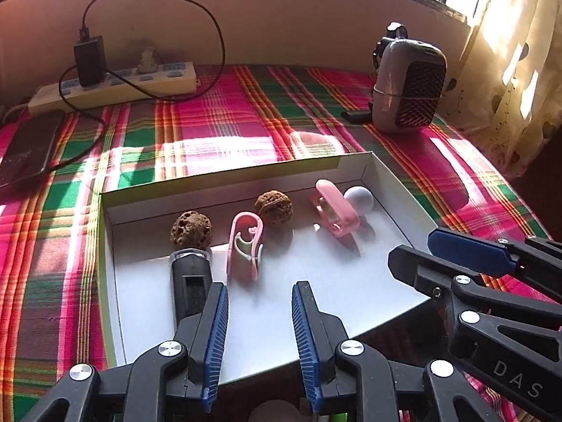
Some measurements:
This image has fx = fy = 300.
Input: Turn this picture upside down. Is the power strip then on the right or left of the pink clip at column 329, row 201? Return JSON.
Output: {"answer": "right"}
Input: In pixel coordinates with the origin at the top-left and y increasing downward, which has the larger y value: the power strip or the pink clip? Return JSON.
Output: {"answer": "the pink clip"}
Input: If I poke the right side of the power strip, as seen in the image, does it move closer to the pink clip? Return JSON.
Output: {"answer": "no"}
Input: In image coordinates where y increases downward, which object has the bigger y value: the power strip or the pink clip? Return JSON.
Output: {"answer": "the pink clip"}
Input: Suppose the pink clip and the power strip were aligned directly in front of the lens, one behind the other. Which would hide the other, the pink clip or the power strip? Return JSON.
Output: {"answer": "the pink clip"}
